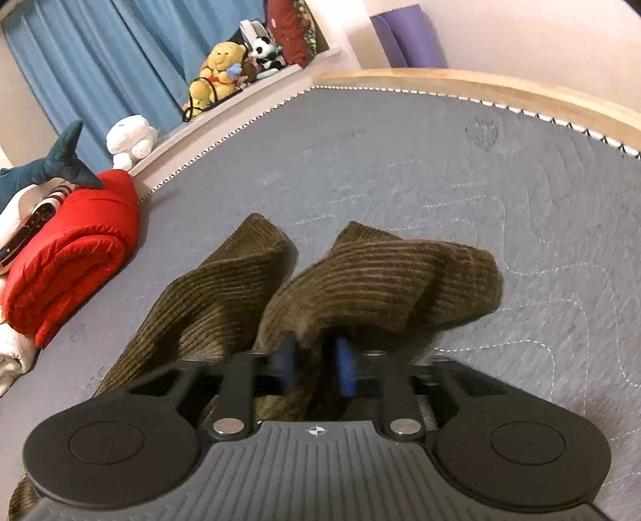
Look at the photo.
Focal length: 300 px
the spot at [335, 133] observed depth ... 61.6 cm
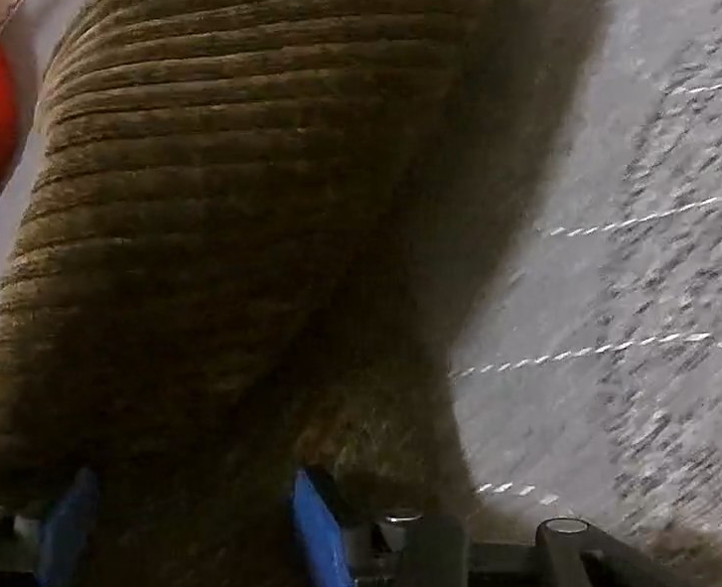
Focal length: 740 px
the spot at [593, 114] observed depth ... 20.6 cm
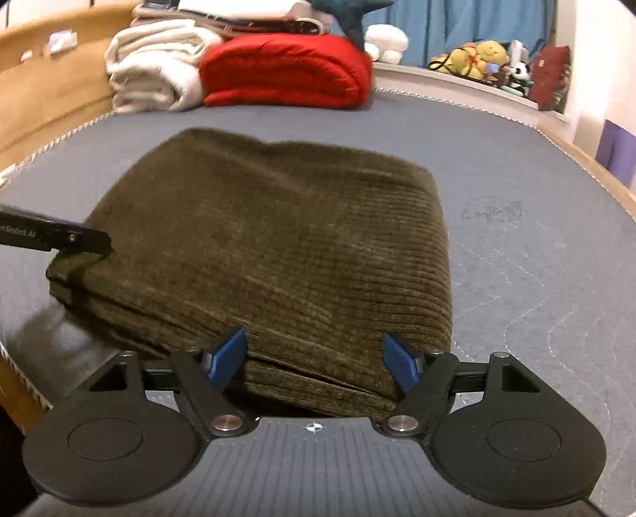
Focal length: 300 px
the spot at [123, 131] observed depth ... 80.0 cm
